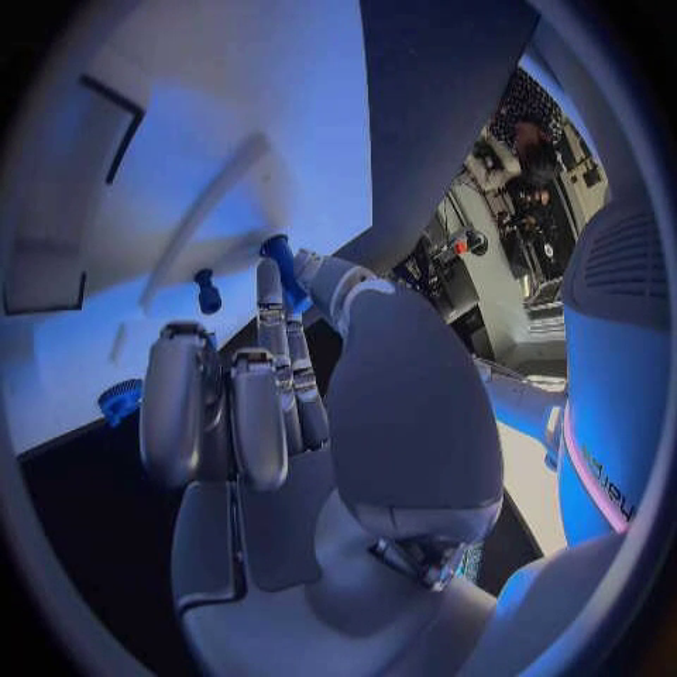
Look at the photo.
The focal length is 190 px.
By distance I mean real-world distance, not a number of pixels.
1. What's the as-the-crow-flies distance from the spot at <296, 229> to the spot at <237, 193>? No need to be exact.
6 centimetres
2. Which of these is closer to the viewer: the spot at <446, 151> or the spot at <381, 222>?
the spot at <446, 151>
3. Compare the spot at <237, 193> with the spot at <296, 229>: which one is closer to the camera?
the spot at <237, 193>
4. How distant is the spot at <366, 227> from the spot at <254, 216>? No need to be exact.
15 centimetres
5. Could you estimate how far the spot at <254, 216> is from the camera? No need to be exact.
9 centimetres
6. The spot at <366, 227> is how far from the camera? No need to be exact.
20 centimetres
7. Is it more than 15 centimetres from the camera to the spot at <349, 133>? Write 1 for yes and 0 for no.
0
